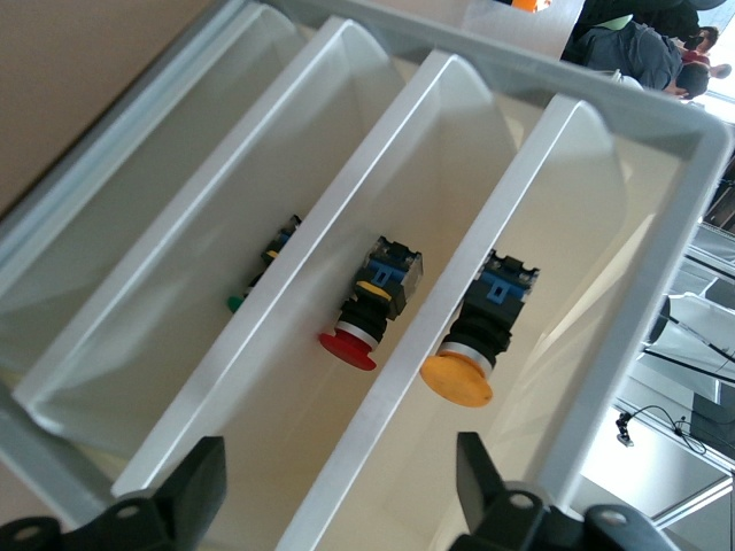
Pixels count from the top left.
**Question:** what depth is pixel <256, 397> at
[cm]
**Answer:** 22.8

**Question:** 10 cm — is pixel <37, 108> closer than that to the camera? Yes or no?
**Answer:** no

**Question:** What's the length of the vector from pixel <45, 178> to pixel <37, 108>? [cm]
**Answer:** 3.8

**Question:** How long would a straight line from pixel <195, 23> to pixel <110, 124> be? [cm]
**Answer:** 8.3

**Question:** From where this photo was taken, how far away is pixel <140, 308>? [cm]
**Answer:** 21.5

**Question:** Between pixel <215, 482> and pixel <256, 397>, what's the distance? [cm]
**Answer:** 8.5

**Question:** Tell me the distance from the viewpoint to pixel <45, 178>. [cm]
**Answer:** 24.3

